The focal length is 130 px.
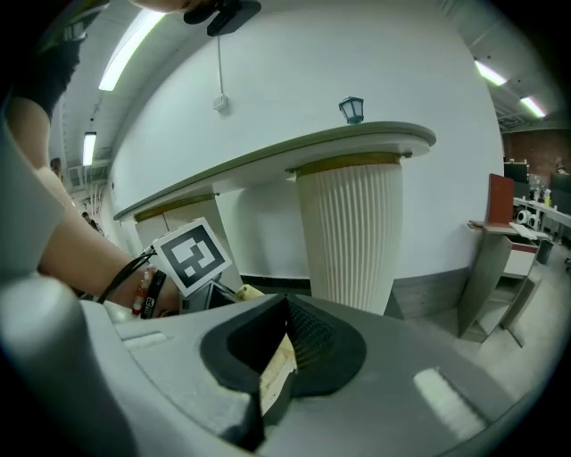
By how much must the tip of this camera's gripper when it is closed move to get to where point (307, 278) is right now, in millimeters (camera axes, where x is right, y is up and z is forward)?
(149, -282, 744)

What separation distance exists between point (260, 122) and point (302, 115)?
0.746 ft

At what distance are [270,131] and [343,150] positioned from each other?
1.991ft

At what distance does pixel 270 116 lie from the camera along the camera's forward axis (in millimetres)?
588

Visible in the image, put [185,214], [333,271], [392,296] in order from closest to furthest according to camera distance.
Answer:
[333,271]
[185,214]
[392,296]

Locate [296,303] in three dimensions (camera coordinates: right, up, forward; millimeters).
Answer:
(8, -54, 90)

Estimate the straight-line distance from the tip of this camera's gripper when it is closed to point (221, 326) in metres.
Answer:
0.056

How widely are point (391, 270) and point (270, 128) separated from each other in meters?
0.790

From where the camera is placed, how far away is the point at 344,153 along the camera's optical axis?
0.650ft

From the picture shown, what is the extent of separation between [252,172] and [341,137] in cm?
19.6

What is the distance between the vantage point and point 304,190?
1.002ft

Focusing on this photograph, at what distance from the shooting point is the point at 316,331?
6.8cm

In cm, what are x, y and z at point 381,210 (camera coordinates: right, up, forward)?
(18.3, 3.5, 22.6)

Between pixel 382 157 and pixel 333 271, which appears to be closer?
pixel 382 157

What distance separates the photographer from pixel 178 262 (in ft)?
0.369

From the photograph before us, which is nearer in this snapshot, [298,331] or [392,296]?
[298,331]

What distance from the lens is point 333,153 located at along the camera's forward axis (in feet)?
0.643

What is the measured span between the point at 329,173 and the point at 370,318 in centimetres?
23.3

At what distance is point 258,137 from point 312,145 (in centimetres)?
62.6

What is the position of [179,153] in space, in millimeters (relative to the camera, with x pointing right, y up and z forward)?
(-828, 581, 811)

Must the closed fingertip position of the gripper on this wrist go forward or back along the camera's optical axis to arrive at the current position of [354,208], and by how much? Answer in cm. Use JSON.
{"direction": "forward", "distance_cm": 12.8}

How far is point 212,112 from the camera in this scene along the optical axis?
647 mm

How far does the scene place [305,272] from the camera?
0.842m

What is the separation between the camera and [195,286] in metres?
0.117

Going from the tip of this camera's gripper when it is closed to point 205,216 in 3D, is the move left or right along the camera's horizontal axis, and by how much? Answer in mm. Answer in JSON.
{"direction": "left", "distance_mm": 317}

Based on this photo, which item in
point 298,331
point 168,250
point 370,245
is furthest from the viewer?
point 370,245

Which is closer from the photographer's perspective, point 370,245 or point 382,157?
point 382,157
